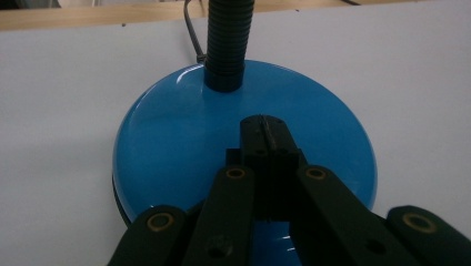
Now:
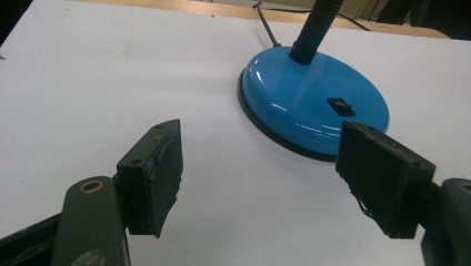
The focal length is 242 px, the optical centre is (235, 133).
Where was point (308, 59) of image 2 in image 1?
[232, 82]
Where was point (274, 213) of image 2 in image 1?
out of view
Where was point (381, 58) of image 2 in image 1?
[369, 44]
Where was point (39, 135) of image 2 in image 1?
out of view
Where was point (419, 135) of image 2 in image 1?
[438, 181]
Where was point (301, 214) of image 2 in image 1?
out of view
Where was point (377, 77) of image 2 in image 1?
[363, 77]
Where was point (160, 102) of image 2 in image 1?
out of view
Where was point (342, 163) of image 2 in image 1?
out of view
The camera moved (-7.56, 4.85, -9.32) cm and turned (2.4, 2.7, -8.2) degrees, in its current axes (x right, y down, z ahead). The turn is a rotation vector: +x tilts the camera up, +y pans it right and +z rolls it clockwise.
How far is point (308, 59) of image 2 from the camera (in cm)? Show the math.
Same point in image 1: (232, 82)
Lens distortion: small
With the camera's turn undone = (232, 82) rotated by (-2.4, -2.7, 8.2) degrees = (227, 92)
Disparity in x = 227 − 308 = -81 px
Pixels from centre = 227 − 235 = -8 px
Depth = (focal length × move right − pixels from centre × move ahead) / disparity = (242 × (-7.56) − (-8) × (-9.32)) / (-81) = (-1829.52 − 74.56) / (-81) = -1904.08 / (-81) = 23.5 cm
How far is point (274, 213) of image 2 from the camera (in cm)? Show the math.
Same point in image 1: out of view, so can't triangulate
Depth by eye ≈ 14.9 cm
